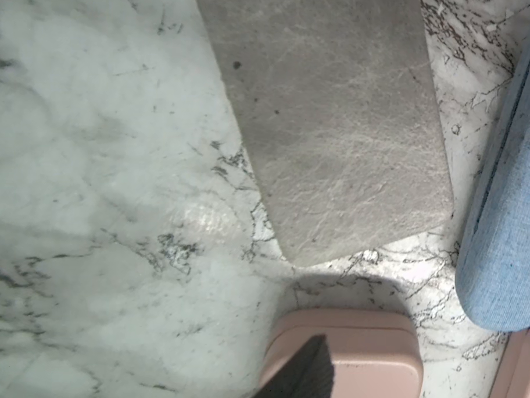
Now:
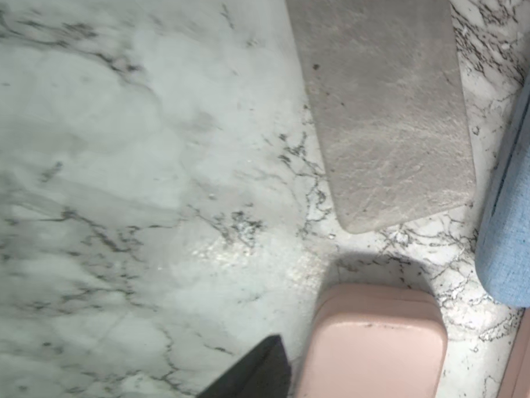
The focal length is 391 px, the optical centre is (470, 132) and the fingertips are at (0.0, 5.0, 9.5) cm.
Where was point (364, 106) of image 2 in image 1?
[305, 113]
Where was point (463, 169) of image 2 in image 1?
[436, 186]
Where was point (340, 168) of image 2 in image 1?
[279, 191]
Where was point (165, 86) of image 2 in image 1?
[52, 86]
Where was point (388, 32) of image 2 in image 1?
[333, 18]
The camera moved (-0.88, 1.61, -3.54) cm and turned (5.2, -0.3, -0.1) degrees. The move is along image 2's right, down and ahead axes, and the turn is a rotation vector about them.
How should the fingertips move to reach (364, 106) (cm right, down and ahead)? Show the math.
Same point in image 1: (305, 113)
Lens distortion: small
Without the rotation = (305, 113) rotated by (-5.2, 0.3, 0.1) degrees = (307, 148)
Disparity in x = 307 - 364 = -57 px
Pixels from centre = 307 - 470 = -163 px
Depth = (focal length * move right - pixels from centre * move ahead) / disparity = (391 * (-0.88) - (-163) * (-3.54)) / (-57) = (-344.08 - 577.02) / (-57) = -921.1 / (-57) = 16.2 cm
Right of the camera = (x - centre x) * depth / focal length = (364 - 470) * 16.2 / 391 = -4.4 cm
Down from the camera = (y - centre y) * depth / focal length = (106 - 132) * 16.2 / 391 = -1.1 cm
Offset = (right, down, depth) - fingertips = (-4.4, -1.1, 16.2) - (0.0, 5.0, 9.5) = (-4.4, -6.1, 6.7) cm
Between the fingers? no
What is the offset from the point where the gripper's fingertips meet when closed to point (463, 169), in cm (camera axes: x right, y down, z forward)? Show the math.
Same point in image 1: (436, 186)
Lens distortion: small
Without the rotation = (436, 186) rotated by (-5.2, 0.3, 0.1) degrees = (437, 223)
Disparity in y = 223 - 169 = 54 px
Pixels from centre = 223 - 132 = 91 px
Depth = (focal length * move down - pixels from centre * move ahead) / disparity = (391 * 1.61 - 91 * (-3.54)) / 54 = (629.51 - (-322.14)) / 54 = 951.65 / 54 = 17.6 cm
Right of the camera = (x - centre x) * depth / focal length = (463 - 470) * 17.6 / 391 = -0.3 cm
Down from the camera = (y - centre y) * depth / focal length = (169 - 132) * 17.6 / 391 = 1.7 cm
Offset = (right, down, depth) - fingertips = (-0.3, 1.7, 17.6) - (0.0, 5.0, 9.5) = (-0.3, -3.3, 8.1) cm
Between the fingers? no
